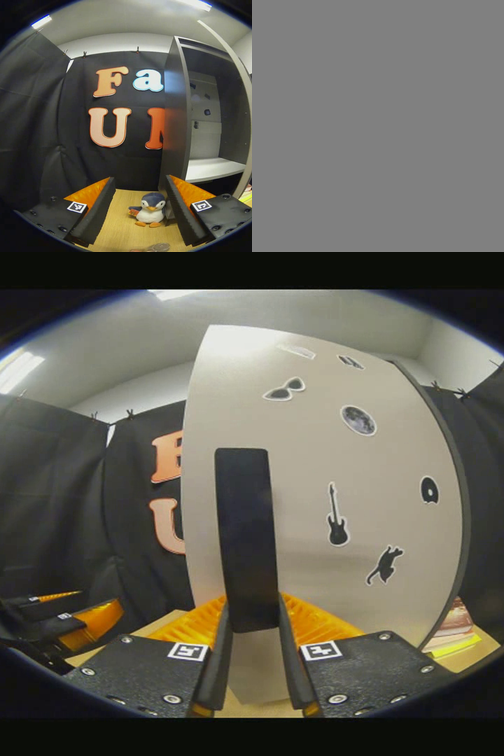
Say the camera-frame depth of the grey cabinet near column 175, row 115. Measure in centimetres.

37.2 centimetres

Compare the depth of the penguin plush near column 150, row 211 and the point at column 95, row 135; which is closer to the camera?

the penguin plush near column 150, row 211

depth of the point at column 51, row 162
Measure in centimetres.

66.5 centimetres

